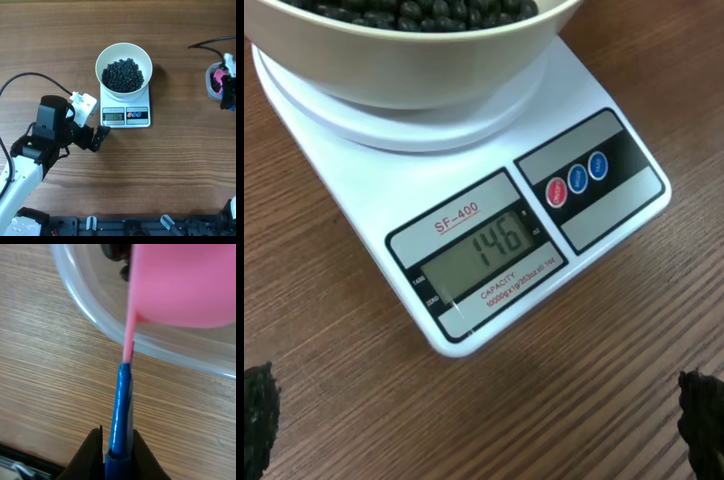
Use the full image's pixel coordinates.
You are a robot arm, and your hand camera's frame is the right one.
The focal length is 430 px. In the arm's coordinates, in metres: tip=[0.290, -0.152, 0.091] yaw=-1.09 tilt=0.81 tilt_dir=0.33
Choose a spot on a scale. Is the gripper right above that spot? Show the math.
Scale: pixel (362, 173)
Going straight down, the gripper lands at: (449, 394)
Offset right in the image: about -0.045 m
Offset up in the image: about 0.092 m
Image right, in the arm's axes = (cos(yaw), sin(yaw)) = (cos(-1.09), sin(-1.09)) = (0.462, -0.887)
Image up, in the arm's axes = (-sin(yaw), cos(yaw)) = (0.887, 0.462)
Move = offset right * image right + offset up * image up = -0.045 * (0.462, -0.887) + 0.092 * (0.887, 0.462) = (0.061, 0.082) m
Goal = tip + move = (0.290, -0.152) + (0.061, 0.082) = (0.351, -0.070) m
Length of the move = sqrt(0.061^2 + 0.082^2) = 0.102 m
Lined up (within 0.02 m)? 0.102 >= 0.02, so no
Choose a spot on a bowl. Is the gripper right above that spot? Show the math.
Bowl: pixel (395, 54)
Going straight down, the gripper lands at: (449, 394)
Offset right in the image: about -0.028 m
Offset up in the image: about 0.097 m
Image right, in the arm's axes = (cos(yaw), sin(yaw)) = (cos(-1.09), sin(-1.09)) = (0.462, -0.887)
Image up, in the arm's axes = (-sin(yaw), cos(yaw)) = (0.887, 0.462)
Move = offset right * image right + offset up * image up = -0.028 * (0.462, -0.887) + 0.097 * (0.887, 0.462) = (0.073, 0.070) m
Goal = tip + move = (0.290, -0.152) + (0.073, 0.070) = (0.363, -0.082) m
Length of the move = sqrt(0.073^2 + 0.070^2) = 0.101 m
Lined up (within 0.02 m)? 0.101 >= 0.02, so no
